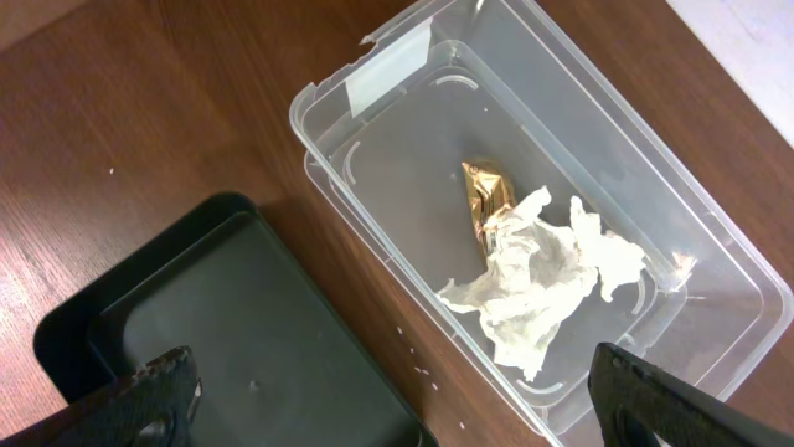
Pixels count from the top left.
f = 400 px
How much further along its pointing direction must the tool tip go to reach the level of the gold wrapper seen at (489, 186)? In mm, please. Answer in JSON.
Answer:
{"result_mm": 242}
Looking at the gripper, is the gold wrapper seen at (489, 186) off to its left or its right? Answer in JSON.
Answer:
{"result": "right"}
